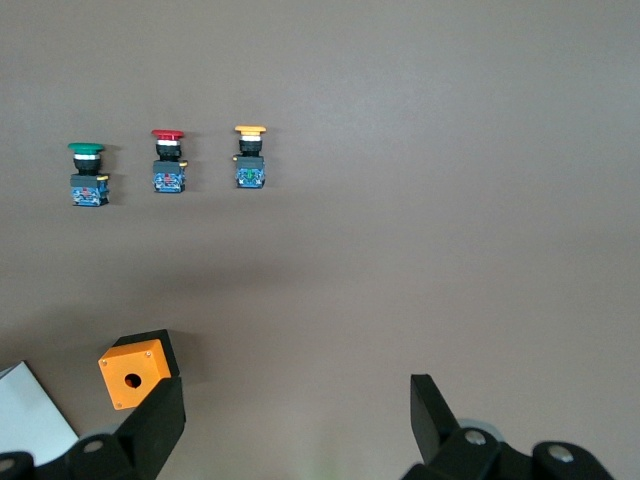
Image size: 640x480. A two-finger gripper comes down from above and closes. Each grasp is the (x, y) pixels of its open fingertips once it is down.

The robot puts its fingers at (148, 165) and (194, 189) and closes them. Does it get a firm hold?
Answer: Yes

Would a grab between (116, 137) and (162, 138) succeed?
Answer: No

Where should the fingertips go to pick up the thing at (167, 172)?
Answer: [[150, 160], [195, 162]]

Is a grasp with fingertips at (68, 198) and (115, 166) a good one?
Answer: Yes

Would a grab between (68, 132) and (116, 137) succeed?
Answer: No

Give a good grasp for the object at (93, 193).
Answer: [[70, 172], [117, 176]]

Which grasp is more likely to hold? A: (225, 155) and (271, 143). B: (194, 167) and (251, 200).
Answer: A

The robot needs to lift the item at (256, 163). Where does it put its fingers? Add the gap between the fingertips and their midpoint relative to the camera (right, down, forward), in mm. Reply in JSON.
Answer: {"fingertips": [[227, 155], [272, 157]], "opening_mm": 59, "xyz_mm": [-95, -111, 507]}

